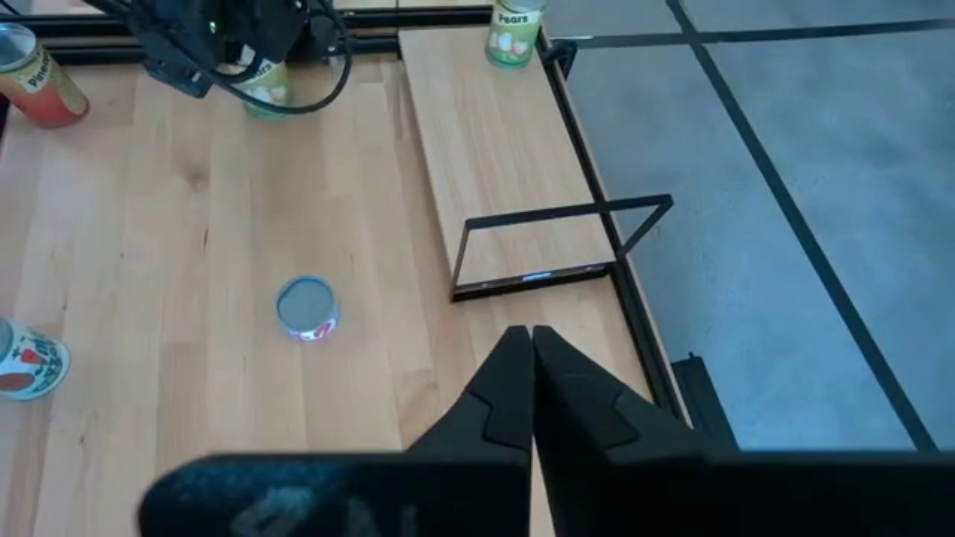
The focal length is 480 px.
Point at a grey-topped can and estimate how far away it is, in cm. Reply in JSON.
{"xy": [306, 305], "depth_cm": 52.6}
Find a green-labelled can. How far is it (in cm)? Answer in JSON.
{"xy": [502, 44], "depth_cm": 65.7}
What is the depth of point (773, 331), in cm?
158.3
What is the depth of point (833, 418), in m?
1.482
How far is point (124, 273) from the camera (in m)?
0.539
